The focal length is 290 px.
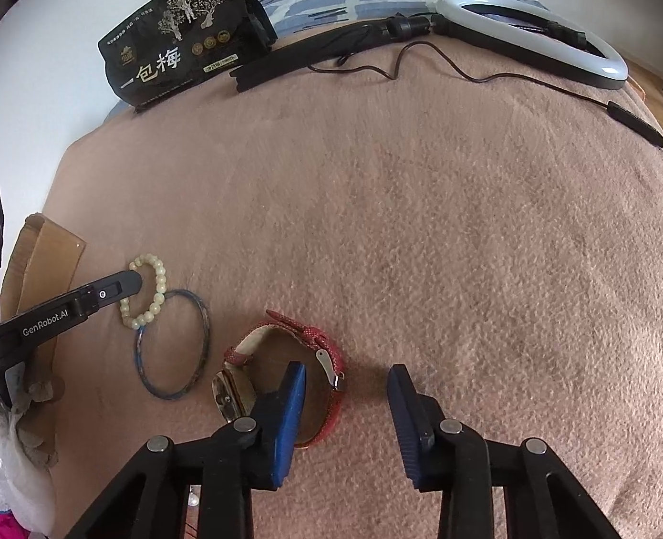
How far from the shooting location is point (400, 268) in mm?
140

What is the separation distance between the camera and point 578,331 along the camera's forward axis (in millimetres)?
102

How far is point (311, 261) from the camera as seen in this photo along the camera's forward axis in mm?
155

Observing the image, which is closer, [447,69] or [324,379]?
[324,379]

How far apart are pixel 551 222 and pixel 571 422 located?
4.14 inches

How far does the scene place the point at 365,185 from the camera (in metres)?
0.166

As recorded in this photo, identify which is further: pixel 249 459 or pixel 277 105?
pixel 277 105

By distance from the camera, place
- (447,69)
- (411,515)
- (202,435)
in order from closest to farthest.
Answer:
(411,515)
(202,435)
(447,69)

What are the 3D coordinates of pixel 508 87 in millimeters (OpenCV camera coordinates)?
(142, -154, 175)

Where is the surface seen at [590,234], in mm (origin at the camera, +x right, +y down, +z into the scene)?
(145, -24, 117)

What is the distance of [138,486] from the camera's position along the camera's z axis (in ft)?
0.150

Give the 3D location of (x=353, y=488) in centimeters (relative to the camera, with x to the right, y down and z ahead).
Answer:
(0.9, 9.8, 10.5)

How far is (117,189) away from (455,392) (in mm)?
365

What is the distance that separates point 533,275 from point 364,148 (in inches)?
4.97

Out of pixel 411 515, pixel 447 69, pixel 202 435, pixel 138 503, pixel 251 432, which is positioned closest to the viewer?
pixel 138 503

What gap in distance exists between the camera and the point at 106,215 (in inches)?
9.77

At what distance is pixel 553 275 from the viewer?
0.384 ft

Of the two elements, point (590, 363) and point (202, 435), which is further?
point (202, 435)

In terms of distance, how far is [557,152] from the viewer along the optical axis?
142mm

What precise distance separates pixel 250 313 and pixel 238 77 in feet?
0.784

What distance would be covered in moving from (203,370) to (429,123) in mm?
210

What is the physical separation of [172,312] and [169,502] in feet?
0.465

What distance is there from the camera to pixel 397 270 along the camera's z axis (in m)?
0.140
